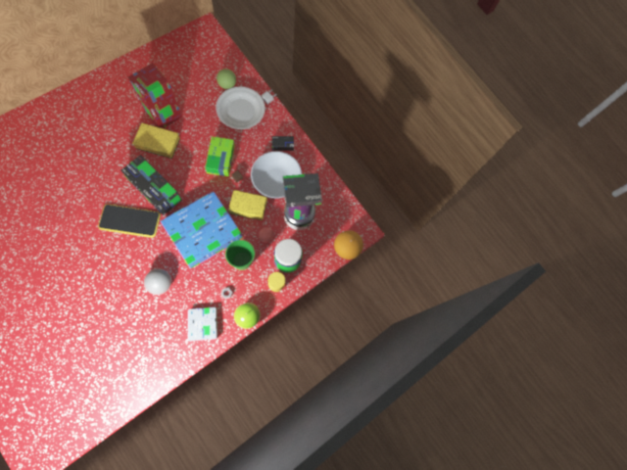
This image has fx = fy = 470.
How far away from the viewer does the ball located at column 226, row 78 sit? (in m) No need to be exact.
About 1.4 meters
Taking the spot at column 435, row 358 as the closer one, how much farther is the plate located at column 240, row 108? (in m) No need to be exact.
About 0.7 meters
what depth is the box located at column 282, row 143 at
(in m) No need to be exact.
About 1.4 meters
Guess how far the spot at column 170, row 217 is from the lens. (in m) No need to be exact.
About 1.3 meters
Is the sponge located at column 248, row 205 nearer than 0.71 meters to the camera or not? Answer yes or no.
No
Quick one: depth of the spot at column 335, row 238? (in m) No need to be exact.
About 1.3 meters
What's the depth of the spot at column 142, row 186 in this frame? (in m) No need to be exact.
About 1.3 meters
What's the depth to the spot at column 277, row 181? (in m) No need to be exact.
About 1.4 meters
